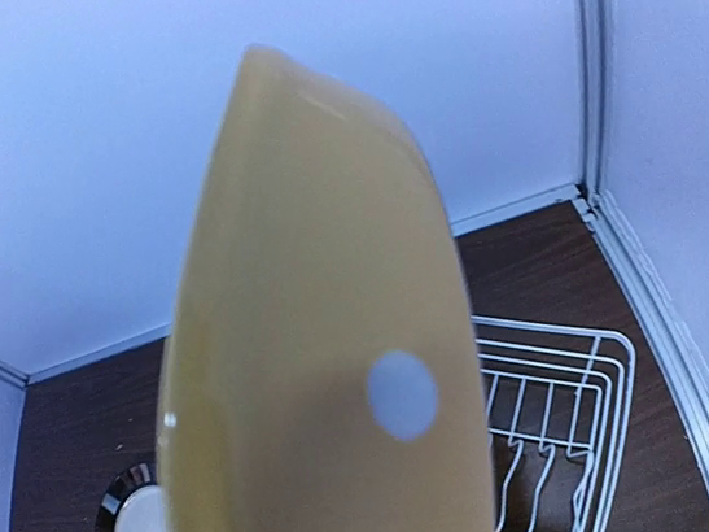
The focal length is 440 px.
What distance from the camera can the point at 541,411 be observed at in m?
0.412

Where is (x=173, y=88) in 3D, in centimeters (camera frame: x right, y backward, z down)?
(-18.6, -40.0, -18.1)

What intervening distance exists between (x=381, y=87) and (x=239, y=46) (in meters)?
0.152

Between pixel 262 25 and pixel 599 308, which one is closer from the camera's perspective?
pixel 262 25

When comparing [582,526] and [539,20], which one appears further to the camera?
[539,20]

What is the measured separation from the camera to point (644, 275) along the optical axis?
1.532 ft

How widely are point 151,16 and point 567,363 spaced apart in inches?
21.58

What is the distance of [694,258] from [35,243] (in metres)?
0.826

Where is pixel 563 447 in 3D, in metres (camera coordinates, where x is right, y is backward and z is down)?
(0.210, -0.383, 0.182)

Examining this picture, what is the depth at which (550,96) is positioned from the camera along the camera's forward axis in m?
0.456

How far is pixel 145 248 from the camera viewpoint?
561 millimetres

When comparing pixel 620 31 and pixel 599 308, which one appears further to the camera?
pixel 599 308

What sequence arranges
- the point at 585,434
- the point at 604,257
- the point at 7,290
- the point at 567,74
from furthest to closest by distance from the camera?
the point at 7,290 > the point at 604,257 > the point at 567,74 > the point at 585,434

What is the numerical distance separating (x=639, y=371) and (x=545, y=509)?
17.7cm

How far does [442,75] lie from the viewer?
1.412 ft

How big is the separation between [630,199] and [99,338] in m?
0.877

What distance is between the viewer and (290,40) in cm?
38.3

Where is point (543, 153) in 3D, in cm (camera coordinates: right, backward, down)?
(24.5, -52.4, -14.7)

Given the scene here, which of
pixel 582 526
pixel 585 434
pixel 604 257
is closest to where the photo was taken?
pixel 582 526

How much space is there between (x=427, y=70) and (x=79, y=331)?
2.319ft

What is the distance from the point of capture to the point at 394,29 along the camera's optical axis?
385mm

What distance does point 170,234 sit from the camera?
551mm

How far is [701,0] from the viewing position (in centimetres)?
21.4
